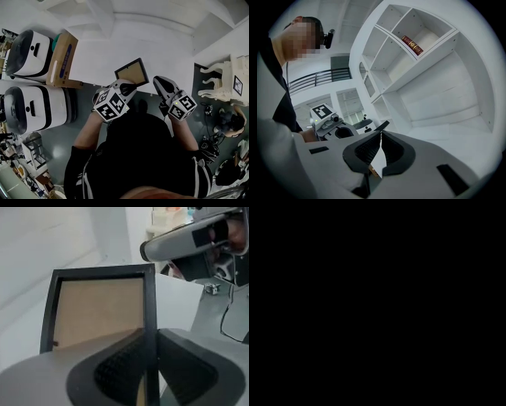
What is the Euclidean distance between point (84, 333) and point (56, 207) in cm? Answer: 63.0
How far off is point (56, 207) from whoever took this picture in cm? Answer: 49.4
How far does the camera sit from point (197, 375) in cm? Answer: 7.3
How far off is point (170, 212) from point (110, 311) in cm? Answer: 146.0
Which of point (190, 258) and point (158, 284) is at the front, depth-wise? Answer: point (190, 258)
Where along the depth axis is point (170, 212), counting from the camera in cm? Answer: 113.3
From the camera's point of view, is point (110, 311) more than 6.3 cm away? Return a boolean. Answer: true
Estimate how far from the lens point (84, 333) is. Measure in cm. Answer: 13.9
